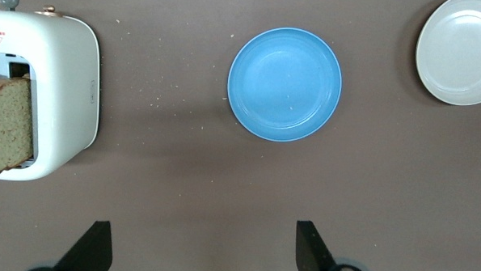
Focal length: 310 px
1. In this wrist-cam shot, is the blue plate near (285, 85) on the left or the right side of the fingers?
Right, as far as I can tell.
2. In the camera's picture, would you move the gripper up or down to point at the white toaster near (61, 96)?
That's a move up.
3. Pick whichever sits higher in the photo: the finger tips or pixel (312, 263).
In the photo, the finger tips appear higher than pixel (312, 263).
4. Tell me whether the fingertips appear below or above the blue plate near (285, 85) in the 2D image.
In the 2D image, the fingertips are below the blue plate near (285, 85).
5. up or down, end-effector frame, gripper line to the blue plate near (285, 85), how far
Estimate: 6.8 centimeters up.
